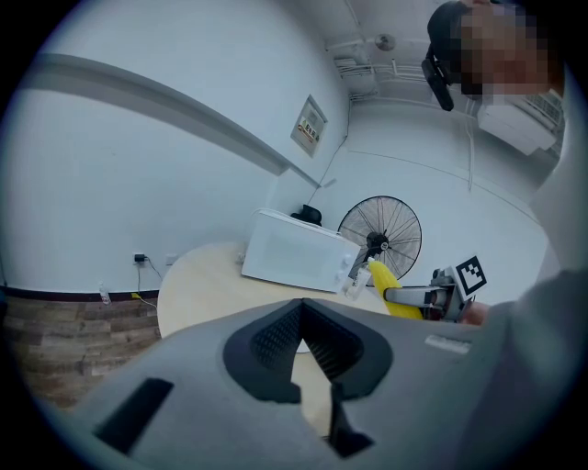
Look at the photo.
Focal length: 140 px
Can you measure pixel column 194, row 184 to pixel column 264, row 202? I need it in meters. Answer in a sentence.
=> As the crow flies, pixel column 194, row 184 to pixel column 264, row 202 is 0.698 m.
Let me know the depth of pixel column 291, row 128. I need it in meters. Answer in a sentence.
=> Pixel column 291, row 128 appears at a camera distance of 1.123 m.
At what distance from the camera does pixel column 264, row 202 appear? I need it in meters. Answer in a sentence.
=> Relative to the camera, pixel column 264, row 202 sits at a depth of 1.419 m.
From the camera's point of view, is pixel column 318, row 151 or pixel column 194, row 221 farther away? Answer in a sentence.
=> Checking pixel column 194, row 221 against pixel column 318, row 151, the farther from the camera turns out to be pixel column 318, row 151.
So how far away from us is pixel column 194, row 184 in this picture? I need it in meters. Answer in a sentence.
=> The camera depth at pixel column 194, row 184 is 0.854 m.
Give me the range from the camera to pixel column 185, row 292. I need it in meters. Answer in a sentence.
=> As far as I can tell, pixel column 185, row 292 is 0.309 m from the camera.
